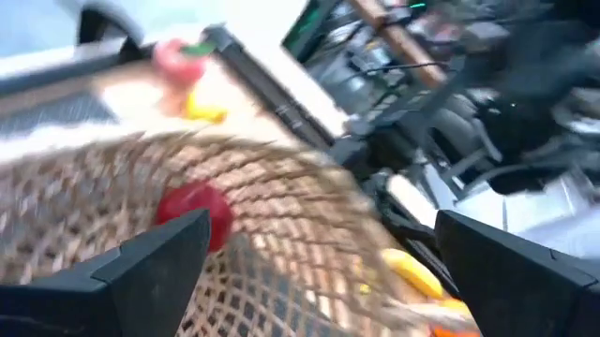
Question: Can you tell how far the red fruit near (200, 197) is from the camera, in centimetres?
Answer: 30.1 cm

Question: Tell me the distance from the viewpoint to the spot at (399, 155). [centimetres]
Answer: 48.4 cm

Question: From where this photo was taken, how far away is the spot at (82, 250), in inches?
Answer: 11.5 in

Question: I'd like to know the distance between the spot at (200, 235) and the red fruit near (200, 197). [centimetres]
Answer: 21.7 cm

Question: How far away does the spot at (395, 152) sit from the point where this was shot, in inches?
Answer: 19.1 in

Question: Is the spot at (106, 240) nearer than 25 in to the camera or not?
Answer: Yep

